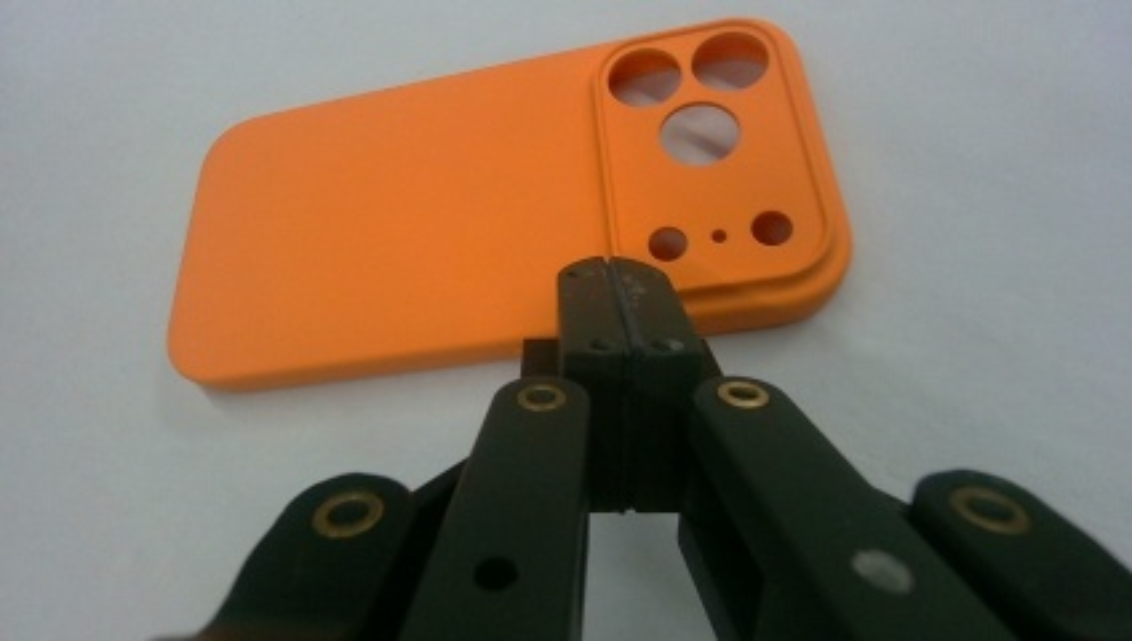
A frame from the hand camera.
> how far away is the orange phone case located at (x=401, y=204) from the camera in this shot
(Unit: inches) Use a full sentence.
Relative to the camera, the orange phone case located at (x=401, y=204) sits at a depth of 4.9 inches.
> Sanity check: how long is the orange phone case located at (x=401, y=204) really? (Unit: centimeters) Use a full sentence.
Along its longest axis, the orange phone case located at (x=401, y=204) measures 15.0 centimeters.
